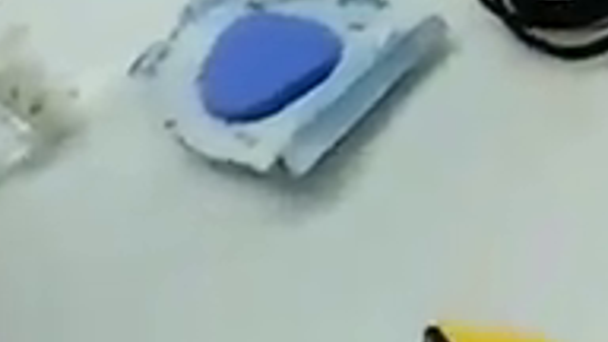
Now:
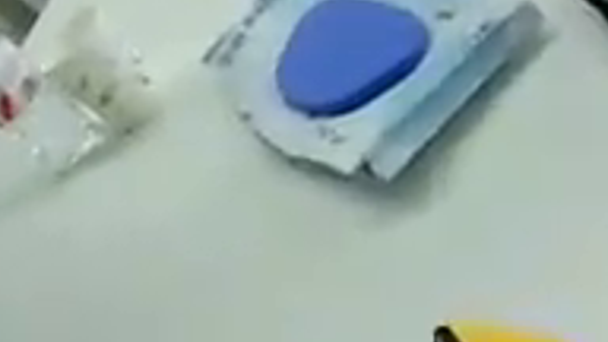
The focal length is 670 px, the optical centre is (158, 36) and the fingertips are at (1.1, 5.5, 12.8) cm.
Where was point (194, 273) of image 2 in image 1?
[120, 270]
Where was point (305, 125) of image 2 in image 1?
[224, 130]
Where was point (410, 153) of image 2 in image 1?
[320, 152]
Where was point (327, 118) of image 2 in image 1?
[244, 123]
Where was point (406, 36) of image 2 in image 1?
[321, 47]
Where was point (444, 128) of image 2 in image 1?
[353, 129]
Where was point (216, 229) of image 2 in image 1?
[141, 229]
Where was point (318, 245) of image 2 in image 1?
[236, 242]
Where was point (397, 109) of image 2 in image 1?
[309, 112]
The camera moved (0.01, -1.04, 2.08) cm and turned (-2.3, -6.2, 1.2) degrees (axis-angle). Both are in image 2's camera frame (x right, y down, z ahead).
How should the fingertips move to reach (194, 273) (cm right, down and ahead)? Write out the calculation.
In image 1: (120, 270)
Lens distortion: small
With the camera's turn undone = (120, 270) rotated by (2.3, 6.2, -1.2) degrees = (197, 240)
Parallax in y = 240 − 273 = -33 px
Pixels from centre = 240 − 36 = 204 px
Depth = (focal length × move down − pixels from centre × move ahead) / parallax = (670 × (-1.04) − 204 × 2.08) / (-33) = (-696.8 − 424.32) / (-33) = -1121.12 / (-33) = 34.0 cm
Right of the camera ≈ 1.9 cm
Down from the camera ≈ 12.6 cm
From the fingertips = (right, down, depth) − fingertips = (1.9, 12.6, 34.0) − (1.1, 5.5, 12.8) = (0.8, 7.1, 21.2) cm
Between the fingers? no
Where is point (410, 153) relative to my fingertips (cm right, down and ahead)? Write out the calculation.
In image 1: (320, 152)
Lens distortion: too large to triangulate
Estimated depth ≈ 25.6 cm
Right of the camera ≈ 10.2 cm
Down from the camera ≈ 4.8 cm
From the fingertips = (right, down, depth) − fingertips = (10.2, 4.8, 25.6) − (1.1, 5.5, 12.8) = (9.1, -0.7, 12.8) cm
Between the fingers? no
